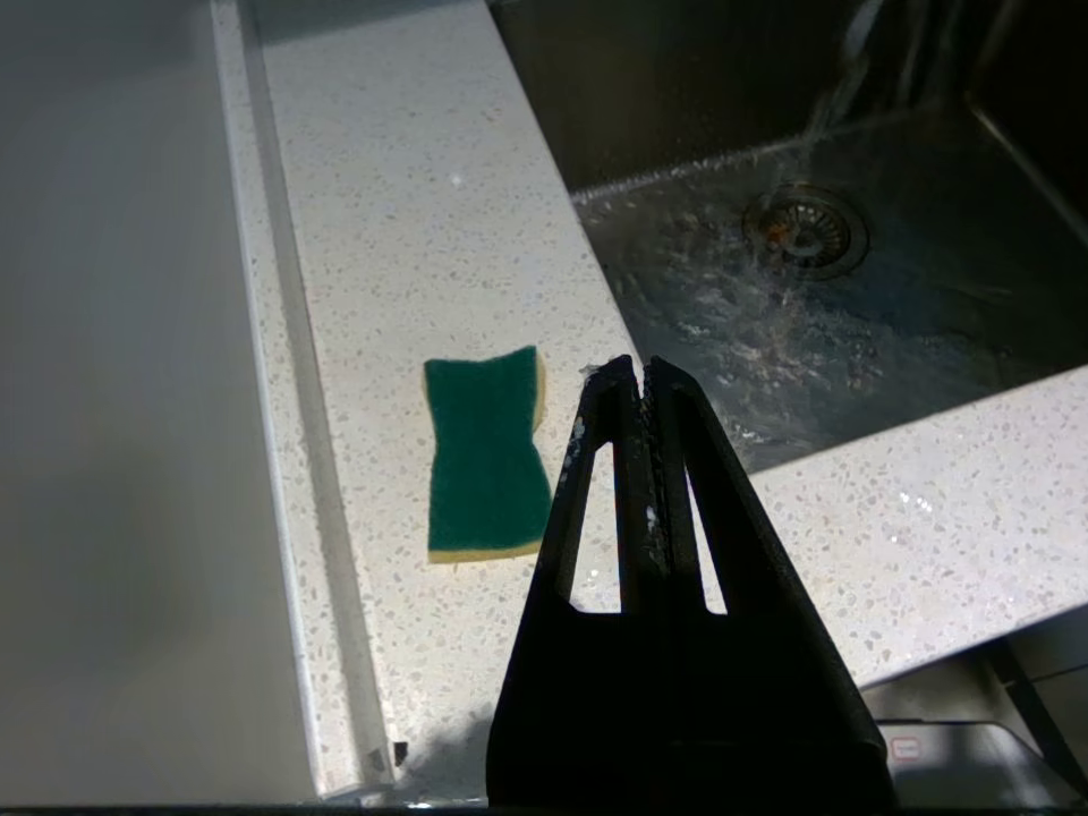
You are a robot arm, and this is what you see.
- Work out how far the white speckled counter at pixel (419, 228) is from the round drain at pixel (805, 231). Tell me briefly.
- It comes to 42.9 centimetres.
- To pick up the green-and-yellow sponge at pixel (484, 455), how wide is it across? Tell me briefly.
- It measures about 4.9 centimetres.
